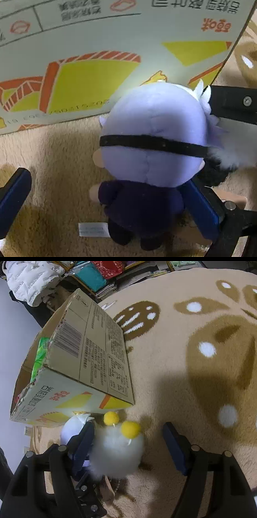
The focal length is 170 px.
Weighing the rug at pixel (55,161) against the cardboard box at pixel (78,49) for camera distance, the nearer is the cardboard box.
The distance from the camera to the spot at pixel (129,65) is 4in.
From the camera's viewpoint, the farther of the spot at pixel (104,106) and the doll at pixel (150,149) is the spot at pixel (104,106).
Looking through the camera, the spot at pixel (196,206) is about 3in away.
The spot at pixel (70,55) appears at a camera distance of 3in.
